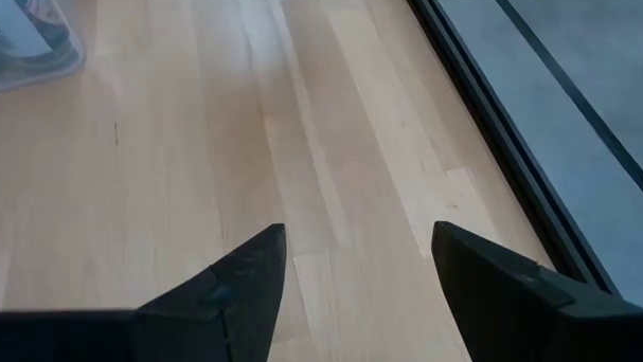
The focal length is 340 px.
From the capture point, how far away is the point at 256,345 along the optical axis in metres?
0.079

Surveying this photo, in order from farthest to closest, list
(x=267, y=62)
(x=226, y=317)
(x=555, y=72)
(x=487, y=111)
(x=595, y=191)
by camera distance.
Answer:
(x=555, y=72), (x=595, y=191), (x=267, y=62), (x=487, y=111), (x=226, y=317)

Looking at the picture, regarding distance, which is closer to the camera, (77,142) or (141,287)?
(141,287)

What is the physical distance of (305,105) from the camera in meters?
0.320

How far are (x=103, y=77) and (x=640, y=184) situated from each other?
71.25 inches

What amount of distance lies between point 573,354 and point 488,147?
28.9cm

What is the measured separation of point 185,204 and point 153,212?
0.024m

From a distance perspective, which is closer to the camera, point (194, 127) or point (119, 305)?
point (119, 305)

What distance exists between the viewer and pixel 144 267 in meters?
0.242

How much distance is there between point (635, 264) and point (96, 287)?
5.267ft

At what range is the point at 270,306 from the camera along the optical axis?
0.089 meters

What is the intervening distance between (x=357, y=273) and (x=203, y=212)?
12.4 cm

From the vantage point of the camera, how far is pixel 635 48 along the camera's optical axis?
174.7 centimetres

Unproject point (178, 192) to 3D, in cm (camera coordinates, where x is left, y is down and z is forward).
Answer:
(11.1, 0.9, 27.0)

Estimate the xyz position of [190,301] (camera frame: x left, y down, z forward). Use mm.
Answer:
(23, 22, 62)

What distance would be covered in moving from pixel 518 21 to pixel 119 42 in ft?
6.612

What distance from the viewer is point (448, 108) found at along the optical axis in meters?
0.331

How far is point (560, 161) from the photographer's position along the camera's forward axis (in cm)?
138.0

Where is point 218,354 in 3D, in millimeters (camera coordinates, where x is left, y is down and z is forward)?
(18, 30, 60)

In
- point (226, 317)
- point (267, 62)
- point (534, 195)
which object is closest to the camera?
point (226, 317)

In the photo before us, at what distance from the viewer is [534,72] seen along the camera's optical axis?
5.268 ft

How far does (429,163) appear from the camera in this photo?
30.0 centimetres

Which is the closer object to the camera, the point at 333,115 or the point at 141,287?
the point at 141,287
